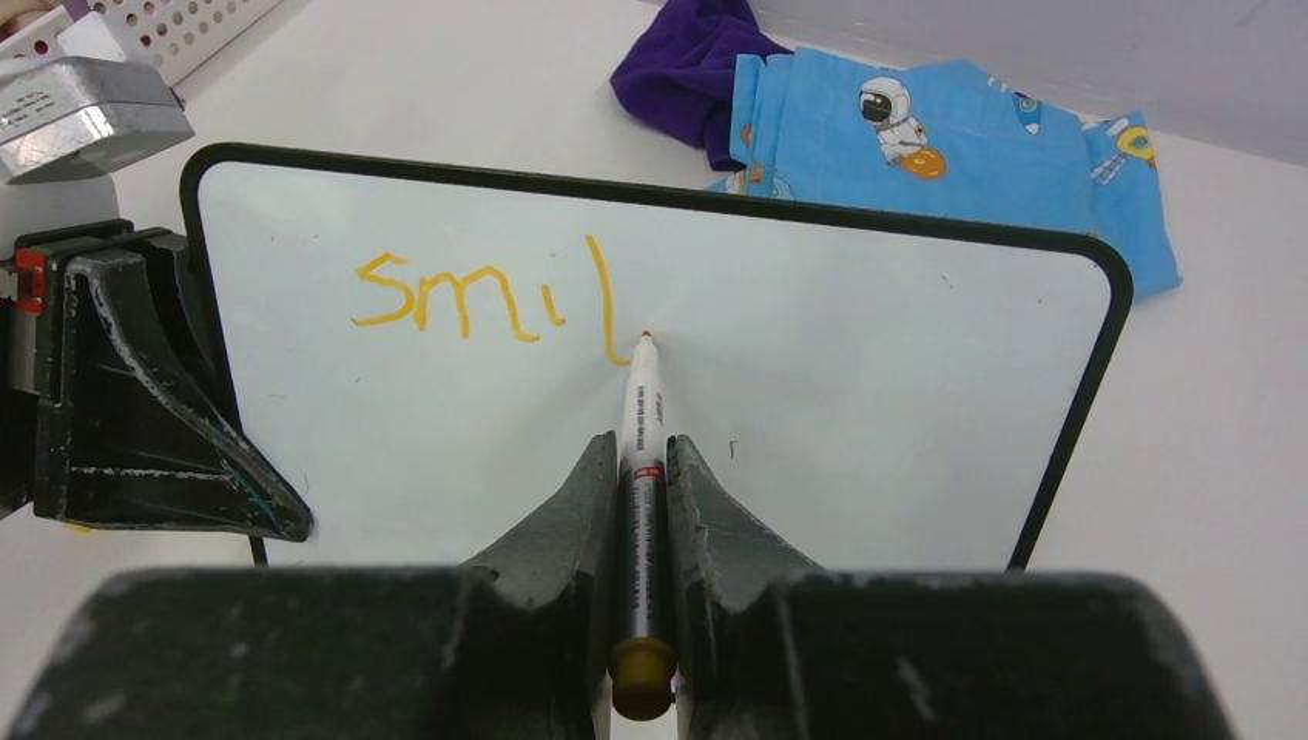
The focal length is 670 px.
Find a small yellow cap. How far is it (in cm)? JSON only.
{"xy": [642, 662], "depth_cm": 8.8}
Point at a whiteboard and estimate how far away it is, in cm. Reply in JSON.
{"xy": [887, 343], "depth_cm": 21.1}
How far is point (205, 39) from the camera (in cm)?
50.3
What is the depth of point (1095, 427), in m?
0.39
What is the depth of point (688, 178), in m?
0.47
